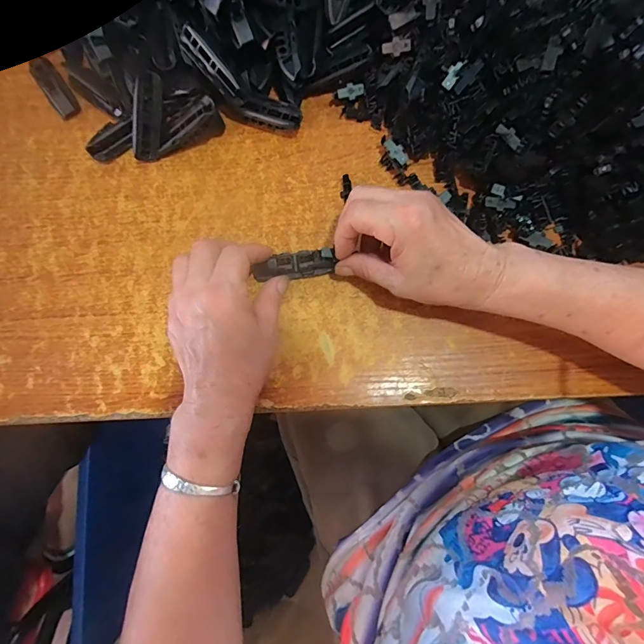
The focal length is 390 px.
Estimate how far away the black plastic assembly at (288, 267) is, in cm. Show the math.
Edge pixels: (250, 271), (337, 260)
True size ~ 7.6 cm
Size in the image = sqrt((337 - 250)**2 + (271 - 260)**2) = 88 px
Depth = focal length * true size / size in the image = 390 * 7.6 / 88 = 33.7 cm
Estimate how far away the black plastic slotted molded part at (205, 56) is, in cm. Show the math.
Edge pixels: (180, 31), (238, 92)
True size ~ 7.4 cm
Size in the image = sqrt((238 - 180)**2 + (92 - 31)**2) = 84 px
Depth = focal length * true size / size in the image = 390 * 7.4 / 84 = 34.4 cm
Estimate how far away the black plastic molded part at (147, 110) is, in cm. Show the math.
Edge pixels: (147, 70), (147, 162)
True size ~ 8.2 cm
Size in the image = 162 - 70 = 92 px
Depth = focal length * true size / size in the image = 390 * 8.2 / 92 = 34.8 cm
